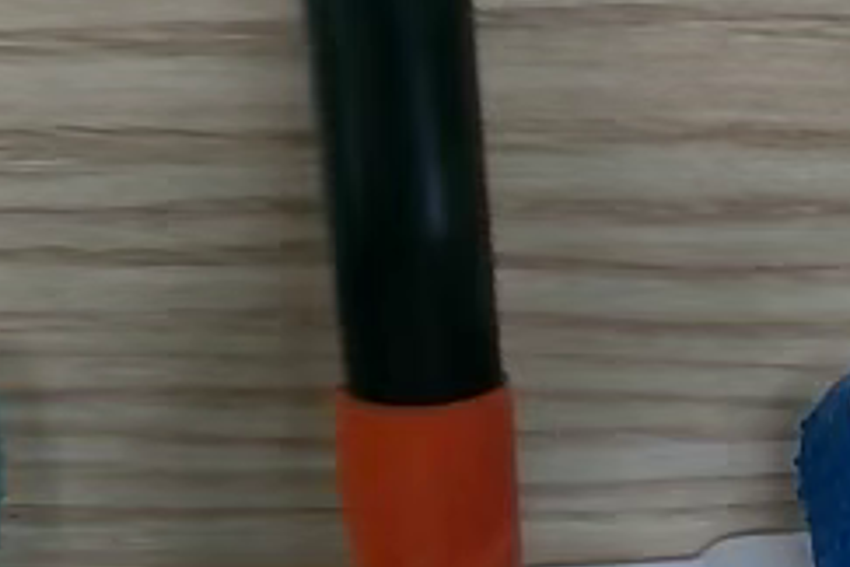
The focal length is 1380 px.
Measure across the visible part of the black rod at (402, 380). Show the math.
Physical size ≈ 1.1 cm
Edges: (347, 386), (501, 371)
Size in pixels = √((501 - 347)² + (386 - 371)²) = 155 px
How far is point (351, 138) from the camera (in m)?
0.090
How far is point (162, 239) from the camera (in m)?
0.123
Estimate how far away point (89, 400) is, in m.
0.129
